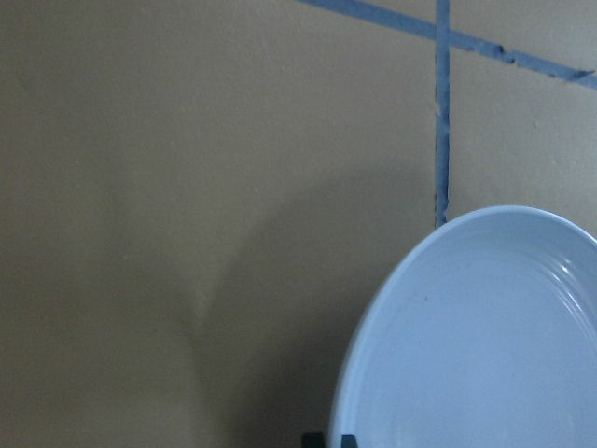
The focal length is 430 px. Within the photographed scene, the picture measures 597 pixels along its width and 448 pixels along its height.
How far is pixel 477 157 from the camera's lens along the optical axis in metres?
0.254

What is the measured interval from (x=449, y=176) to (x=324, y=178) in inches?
3.16

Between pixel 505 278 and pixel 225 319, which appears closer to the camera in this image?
pixel 225 319

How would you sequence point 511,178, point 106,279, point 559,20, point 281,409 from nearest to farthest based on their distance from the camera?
point 106,279 → point 281,409 → point 511,178 → point 559,20

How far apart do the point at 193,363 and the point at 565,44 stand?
0.310 metres

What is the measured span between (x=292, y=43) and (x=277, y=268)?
106mm

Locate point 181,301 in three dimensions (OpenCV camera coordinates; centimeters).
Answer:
(-4.8, 3.1, 17.8)

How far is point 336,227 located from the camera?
0.210m

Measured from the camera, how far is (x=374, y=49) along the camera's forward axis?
225 mm

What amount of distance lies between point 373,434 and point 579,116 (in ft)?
0.848

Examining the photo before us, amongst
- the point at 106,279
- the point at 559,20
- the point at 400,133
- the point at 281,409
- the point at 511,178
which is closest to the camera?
the point at 106,279

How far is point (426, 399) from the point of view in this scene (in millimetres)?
191

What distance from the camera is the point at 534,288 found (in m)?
0.221

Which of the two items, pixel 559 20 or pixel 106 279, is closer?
pixel 106 279

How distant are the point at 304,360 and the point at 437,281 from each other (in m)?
0.070

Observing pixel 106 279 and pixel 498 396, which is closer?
pixel 106 279

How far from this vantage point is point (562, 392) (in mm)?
225

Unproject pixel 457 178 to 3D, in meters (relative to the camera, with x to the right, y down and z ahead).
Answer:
(0.090, -0.027, 0.246)

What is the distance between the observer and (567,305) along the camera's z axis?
0.229m

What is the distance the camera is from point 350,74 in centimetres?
21.8

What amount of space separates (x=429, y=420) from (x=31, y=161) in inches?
7.58

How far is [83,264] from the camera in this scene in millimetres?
164

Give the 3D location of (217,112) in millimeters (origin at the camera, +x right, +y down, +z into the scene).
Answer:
(-35, -49, 188)
